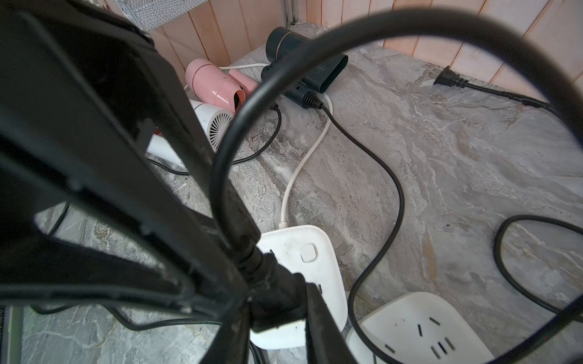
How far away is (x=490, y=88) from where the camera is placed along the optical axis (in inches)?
12.22

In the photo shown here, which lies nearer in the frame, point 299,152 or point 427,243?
point 427,243

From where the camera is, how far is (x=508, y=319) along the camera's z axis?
0.177 metres

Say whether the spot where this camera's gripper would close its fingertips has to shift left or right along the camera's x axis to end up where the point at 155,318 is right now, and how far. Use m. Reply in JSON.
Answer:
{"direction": "left", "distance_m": 0.140}

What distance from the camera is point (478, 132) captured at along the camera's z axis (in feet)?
0.901

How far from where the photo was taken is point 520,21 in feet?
0.953

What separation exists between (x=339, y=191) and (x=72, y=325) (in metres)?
0.360

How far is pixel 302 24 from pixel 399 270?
1.909ft

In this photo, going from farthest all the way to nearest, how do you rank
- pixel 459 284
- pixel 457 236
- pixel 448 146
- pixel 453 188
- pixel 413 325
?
pixel 448 146, pixel 453 188, pixel 457 236, pixel 459 284, pixel 413 325

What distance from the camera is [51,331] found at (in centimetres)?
24.4

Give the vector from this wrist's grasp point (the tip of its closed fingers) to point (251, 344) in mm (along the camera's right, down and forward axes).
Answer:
(-28, 99, 103)

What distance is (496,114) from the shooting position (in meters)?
0.284

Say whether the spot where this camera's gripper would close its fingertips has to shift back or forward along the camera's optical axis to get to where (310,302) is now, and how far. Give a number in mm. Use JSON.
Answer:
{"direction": "back", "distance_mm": 19}

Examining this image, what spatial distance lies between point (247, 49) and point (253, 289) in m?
0.621

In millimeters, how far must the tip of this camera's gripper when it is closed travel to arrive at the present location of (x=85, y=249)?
74

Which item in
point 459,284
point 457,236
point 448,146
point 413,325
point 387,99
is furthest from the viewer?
point 387,99

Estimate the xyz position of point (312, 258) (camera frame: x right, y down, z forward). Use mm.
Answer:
(32, 73, 202)

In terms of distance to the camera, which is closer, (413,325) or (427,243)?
(413,325)

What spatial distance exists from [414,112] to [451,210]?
15.5 centimetres

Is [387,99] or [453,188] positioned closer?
[453,188]

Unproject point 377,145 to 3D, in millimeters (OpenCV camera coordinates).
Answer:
(141, -46, 294)

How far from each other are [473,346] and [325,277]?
11.2 cm

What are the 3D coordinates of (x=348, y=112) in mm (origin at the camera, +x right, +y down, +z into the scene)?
(114, -104, 339)

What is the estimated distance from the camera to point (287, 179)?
0.293 meters

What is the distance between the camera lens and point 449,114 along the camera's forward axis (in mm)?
299

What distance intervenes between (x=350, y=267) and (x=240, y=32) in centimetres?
57.2

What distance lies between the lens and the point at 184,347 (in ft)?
0.692
